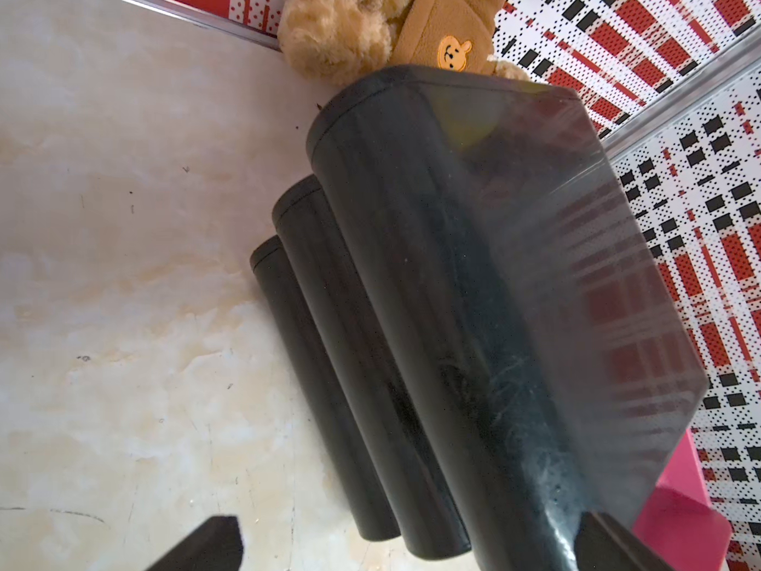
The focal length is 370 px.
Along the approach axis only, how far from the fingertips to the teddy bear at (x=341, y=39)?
Around 0.280 m to go.
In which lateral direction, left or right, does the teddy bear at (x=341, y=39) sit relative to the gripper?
The teddy bear at (x=341, y=39)? left.
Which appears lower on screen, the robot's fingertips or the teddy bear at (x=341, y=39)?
The robot's fingertips are lower in the shot.
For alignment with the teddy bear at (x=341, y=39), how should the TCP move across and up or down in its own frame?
Shift 0.047 m to the left and 0.143 m up.
